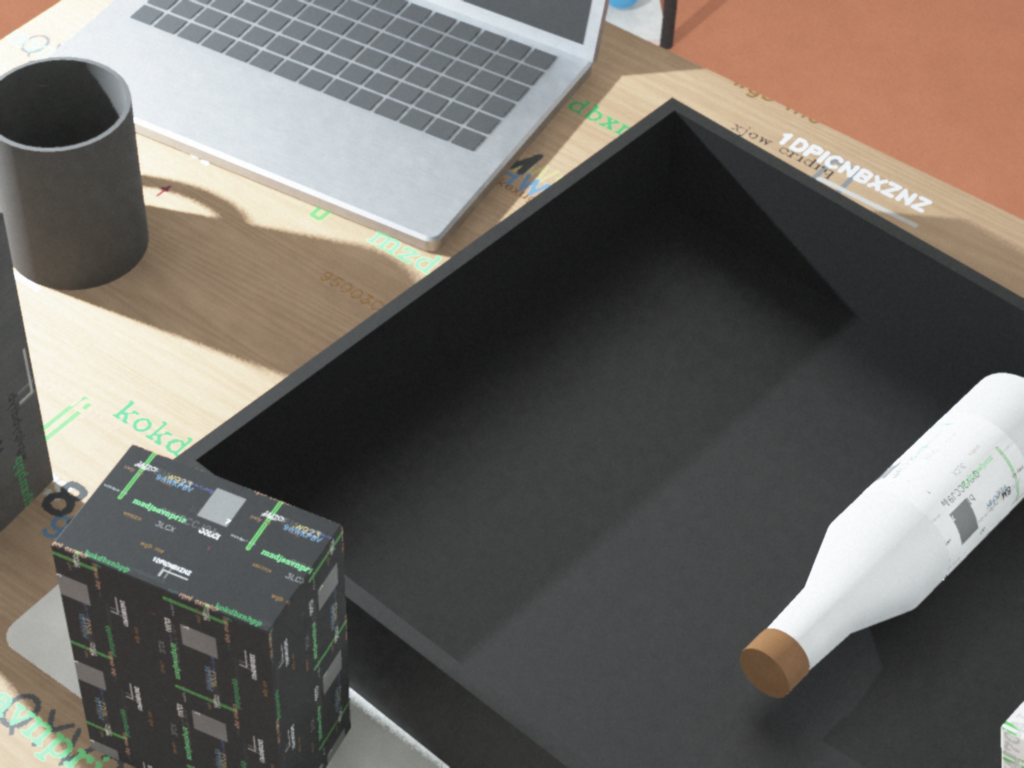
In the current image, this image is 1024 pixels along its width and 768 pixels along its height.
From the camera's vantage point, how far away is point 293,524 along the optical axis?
3.059ft

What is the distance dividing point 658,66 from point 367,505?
427mm

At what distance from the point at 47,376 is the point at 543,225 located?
295 millimetres

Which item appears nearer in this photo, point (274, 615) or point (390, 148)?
point (274, 615)

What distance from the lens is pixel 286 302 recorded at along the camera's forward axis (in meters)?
1.253

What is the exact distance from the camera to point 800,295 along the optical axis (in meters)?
1.266

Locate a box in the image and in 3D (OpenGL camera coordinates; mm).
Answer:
[204,621], at (-131, -101, -908)

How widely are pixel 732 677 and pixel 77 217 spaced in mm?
457

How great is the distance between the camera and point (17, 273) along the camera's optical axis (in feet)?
4.142

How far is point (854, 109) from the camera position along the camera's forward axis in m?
2.716

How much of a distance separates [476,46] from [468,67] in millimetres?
24

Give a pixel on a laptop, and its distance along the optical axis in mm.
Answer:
[352,93], 1368 mm

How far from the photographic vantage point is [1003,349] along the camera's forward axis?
118.6 cm

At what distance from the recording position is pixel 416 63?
139.2 cm

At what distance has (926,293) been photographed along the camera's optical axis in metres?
1.204

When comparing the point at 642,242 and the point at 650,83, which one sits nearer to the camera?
the point at 642,242

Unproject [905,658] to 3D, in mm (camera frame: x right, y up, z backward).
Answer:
(201, -140, -1085)

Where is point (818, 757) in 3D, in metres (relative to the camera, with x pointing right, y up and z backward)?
(0.150, -0.183, -1.043)

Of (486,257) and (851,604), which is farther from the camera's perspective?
(486,257)
